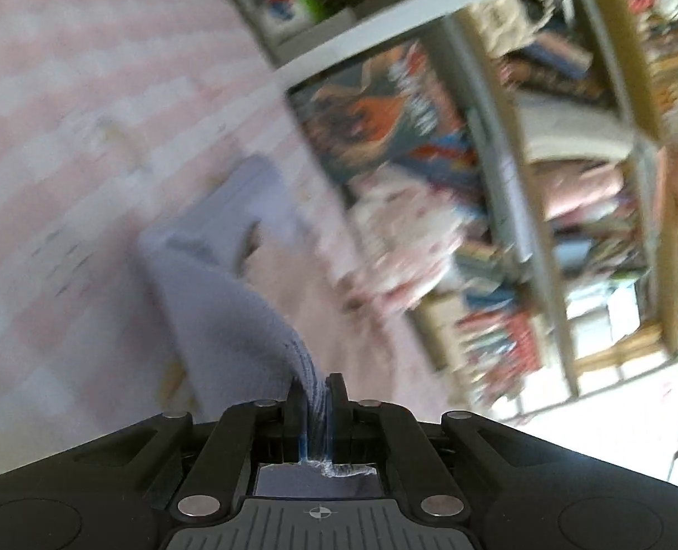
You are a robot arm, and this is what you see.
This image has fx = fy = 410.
Input: Could you estimate how far pixel (402, 341) is from the camera, in meters? Answer in JSON.
Output: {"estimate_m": 0.762}
Input: need distance pixel (400, 169) to pixel (310, 236)
Give it in meters. Answer in JSON.
Output: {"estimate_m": 0.327}
Input: Tell which is farther away: pixel (94, 190) or pixel (310, 236). Answer in JSON.
Output: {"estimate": "pixel (310, 236)"}
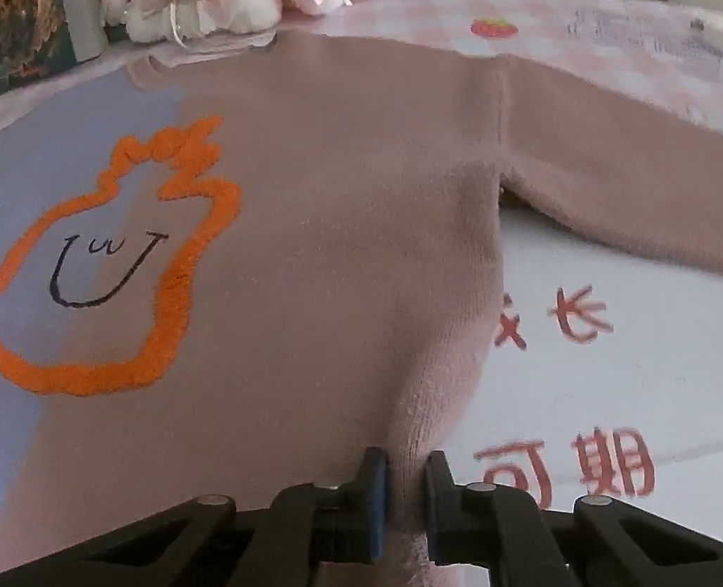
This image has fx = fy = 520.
Input: Could you estimate how far pixel (222, 14) is from the camera, in meters? Answer in JSON.
Output: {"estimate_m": 0.388}
Input: need distance pixel (262, 577) to pixel (355, 122)
Give it in meters. Answer in JSON.
Output: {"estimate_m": 0.262}
Input: Tell which is farther away: pixel (262, 577) or pixel (556, 333). Answer in JSON.
Output: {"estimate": "pixel (556, 333)"}
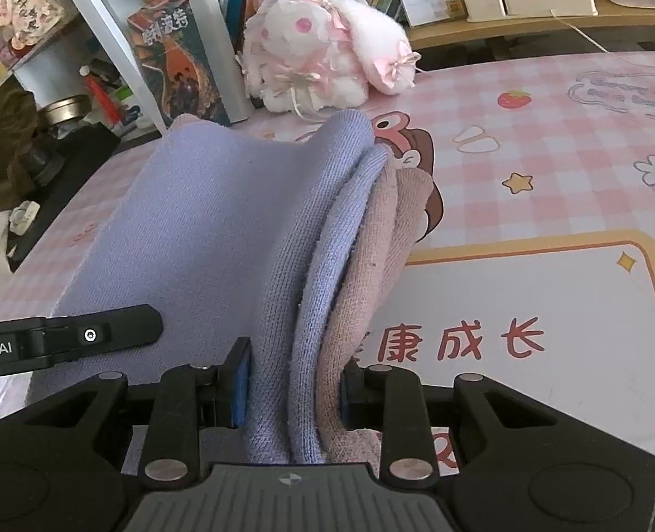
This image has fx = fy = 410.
Input: Could you estimate how far pixel (630, 330) is from the camera, in meters? Answer in JSON.
Output: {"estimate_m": 0.192}
Input: need distance pixel (345, 288) to pixel (365, 181)
Give it in meters. Answer in JSON.
Output: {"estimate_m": 0.047}
Input: Tell which is farther away: pixel (365, 181) or pixel (345, 288). Answer in JSON.
Output: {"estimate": "pixel (365, 181)"}
